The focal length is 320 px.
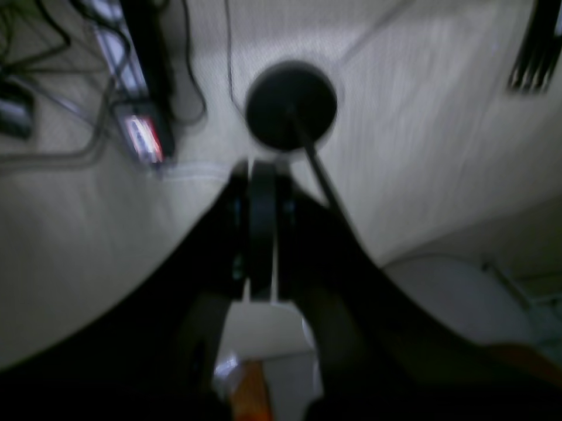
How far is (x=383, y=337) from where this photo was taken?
56mm

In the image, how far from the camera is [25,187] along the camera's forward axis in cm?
29.3

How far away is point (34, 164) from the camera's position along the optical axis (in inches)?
11.09

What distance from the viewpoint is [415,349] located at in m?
0.053

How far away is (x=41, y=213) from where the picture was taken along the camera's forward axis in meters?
0.310
